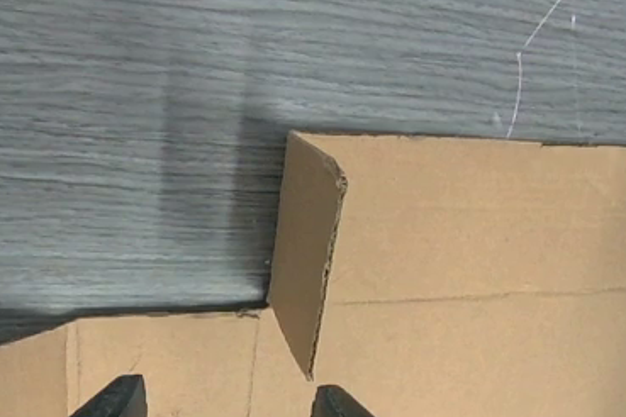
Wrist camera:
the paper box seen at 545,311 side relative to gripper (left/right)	right
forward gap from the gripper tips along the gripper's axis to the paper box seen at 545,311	3.6 inches
